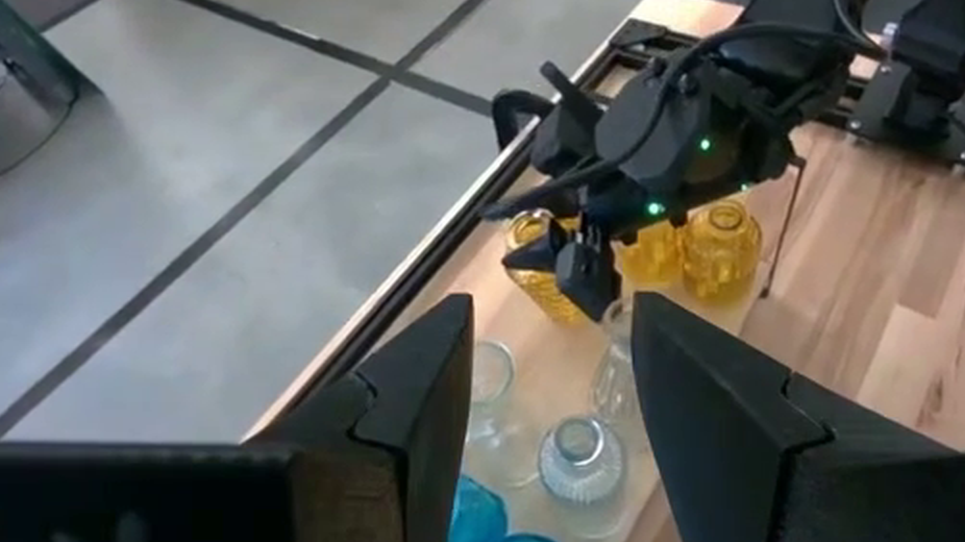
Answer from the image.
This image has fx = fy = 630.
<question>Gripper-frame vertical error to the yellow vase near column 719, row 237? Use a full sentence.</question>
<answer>The up/down offset of the yellow vase near column 719, row 237 from the tool axis, in gripper coordinates, is 0.13 m down.</answer>
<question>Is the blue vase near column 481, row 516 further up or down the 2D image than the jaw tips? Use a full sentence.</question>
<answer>In the 2D image, the blue vase near column 481, row 516 appears further down.</answer>
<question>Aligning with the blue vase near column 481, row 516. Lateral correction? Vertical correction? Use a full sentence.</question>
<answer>Lining the jaws up with the blue vase near column 481, row 516 requires a translation of 0.02 m left and 0.25 m down.</answer>
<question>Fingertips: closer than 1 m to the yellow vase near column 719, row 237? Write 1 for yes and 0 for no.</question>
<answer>1</answer>
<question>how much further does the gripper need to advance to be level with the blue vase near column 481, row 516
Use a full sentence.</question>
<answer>In the gripper's forward direction, the gap from the tips to the blue vase near column 481, row 516 measures 0.20 m.</answer>
